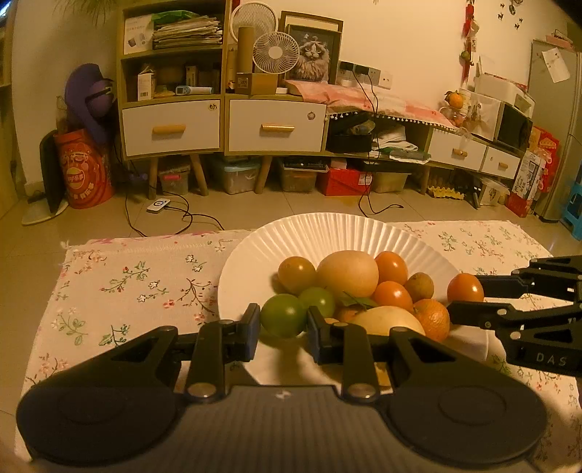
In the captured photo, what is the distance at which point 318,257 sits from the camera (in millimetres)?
251

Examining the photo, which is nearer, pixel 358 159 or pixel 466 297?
pixel 466 297

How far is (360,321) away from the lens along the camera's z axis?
142mm

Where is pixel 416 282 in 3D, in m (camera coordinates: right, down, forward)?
(0.110, 0.027, 0.203)

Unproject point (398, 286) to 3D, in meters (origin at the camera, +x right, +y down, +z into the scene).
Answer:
(0.092, 0.029, 0.199)

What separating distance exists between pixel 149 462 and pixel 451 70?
73.37 inches

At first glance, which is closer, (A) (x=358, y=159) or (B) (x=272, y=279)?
(B) (x=272, y=279)

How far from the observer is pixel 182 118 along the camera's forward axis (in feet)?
2.738

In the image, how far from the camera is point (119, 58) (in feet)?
2.109

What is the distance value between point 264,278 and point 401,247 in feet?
0.467

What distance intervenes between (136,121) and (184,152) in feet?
0.748

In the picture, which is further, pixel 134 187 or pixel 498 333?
pixel 134 187

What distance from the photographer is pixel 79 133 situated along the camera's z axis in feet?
2.515

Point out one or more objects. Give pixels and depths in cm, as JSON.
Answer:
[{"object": "white paper plate", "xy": [327, 233], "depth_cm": 26.3}, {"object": "floral tablecloth", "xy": [127, 284], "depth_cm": 22.1}, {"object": "green tomato", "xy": [284, 318], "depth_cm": 14.5}, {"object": "red bin", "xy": [86, 171], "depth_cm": 86.6}]

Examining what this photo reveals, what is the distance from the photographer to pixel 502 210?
1.367 metres

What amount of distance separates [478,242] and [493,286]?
0.748 ft

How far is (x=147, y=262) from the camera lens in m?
0.249

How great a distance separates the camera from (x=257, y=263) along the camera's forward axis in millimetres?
217
